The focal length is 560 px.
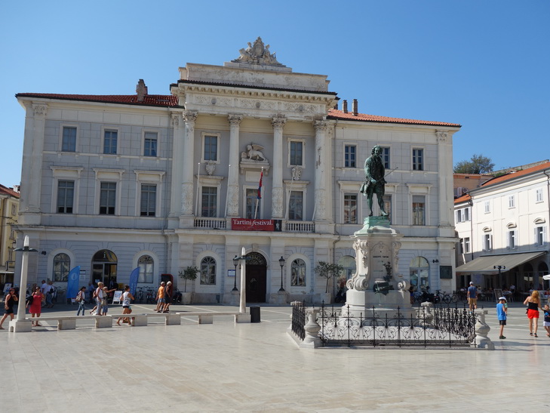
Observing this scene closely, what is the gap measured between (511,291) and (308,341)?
3727 cm

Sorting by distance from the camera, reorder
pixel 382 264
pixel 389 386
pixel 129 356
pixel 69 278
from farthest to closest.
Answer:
pixel 69 278 > pixel 382 264 > pixel 129 356 > pixel 389 386

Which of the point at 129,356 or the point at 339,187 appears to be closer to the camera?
the point at 129,356

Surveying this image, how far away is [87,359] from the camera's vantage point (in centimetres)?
1345

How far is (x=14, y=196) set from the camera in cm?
6519

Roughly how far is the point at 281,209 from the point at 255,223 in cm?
243

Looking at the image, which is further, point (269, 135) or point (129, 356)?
point (269, 135)

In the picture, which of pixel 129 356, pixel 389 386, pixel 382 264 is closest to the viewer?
pixel 389 386

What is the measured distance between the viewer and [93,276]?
39.4 metres

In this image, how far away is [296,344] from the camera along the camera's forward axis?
54.7 feet

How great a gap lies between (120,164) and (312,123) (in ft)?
47.8

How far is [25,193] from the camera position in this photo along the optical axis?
39237mm

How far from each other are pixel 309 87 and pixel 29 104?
2032 cm

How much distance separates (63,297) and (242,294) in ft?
59.0

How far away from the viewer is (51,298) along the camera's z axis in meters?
34.0

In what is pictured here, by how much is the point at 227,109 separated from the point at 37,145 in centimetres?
1358

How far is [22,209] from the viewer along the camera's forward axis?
127 feet

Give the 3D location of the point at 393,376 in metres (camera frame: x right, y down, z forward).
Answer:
(2.42, 3.47, 11.42)

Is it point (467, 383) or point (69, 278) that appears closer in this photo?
point (467, 383)

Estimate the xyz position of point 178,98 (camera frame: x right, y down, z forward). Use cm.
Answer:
(-725, -810, 4206)

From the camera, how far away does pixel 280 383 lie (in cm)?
1067

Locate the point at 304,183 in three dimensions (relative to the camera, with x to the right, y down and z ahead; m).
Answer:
(2.23, -1.72, 42.36)

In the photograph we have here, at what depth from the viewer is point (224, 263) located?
3991 cm
